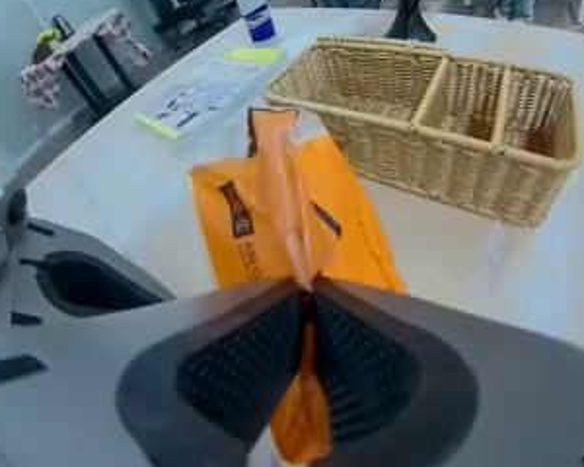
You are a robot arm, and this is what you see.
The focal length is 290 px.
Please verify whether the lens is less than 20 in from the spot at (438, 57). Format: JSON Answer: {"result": true}
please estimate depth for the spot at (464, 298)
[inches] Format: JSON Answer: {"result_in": 8.9}
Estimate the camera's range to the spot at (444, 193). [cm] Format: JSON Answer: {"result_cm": 25.6}
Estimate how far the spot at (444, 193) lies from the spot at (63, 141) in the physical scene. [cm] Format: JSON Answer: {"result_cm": 314.5}
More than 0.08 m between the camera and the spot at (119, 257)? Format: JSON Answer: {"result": true}
